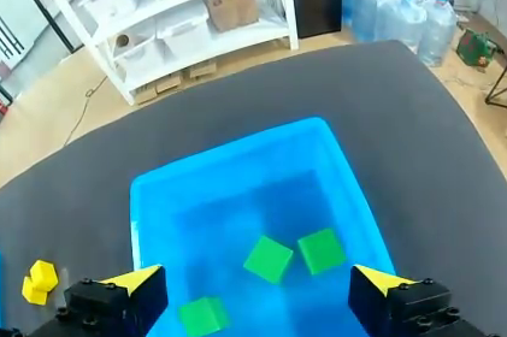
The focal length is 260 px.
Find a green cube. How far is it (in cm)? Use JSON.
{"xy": [267, 261], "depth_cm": 18.8}
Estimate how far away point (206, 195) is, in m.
0.233
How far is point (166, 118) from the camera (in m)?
0.324
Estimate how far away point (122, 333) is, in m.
0.061
